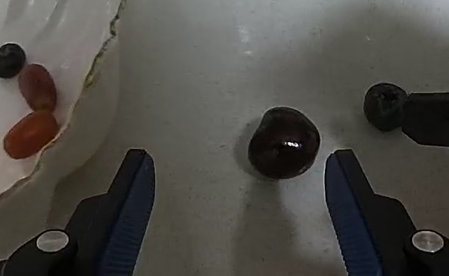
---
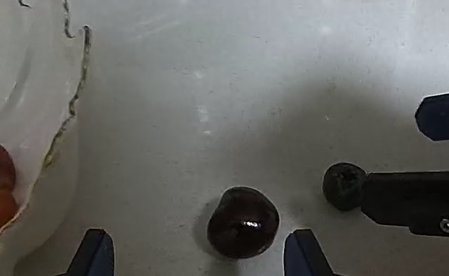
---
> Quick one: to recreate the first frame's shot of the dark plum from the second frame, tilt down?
Yes
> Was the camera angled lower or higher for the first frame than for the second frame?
Lower
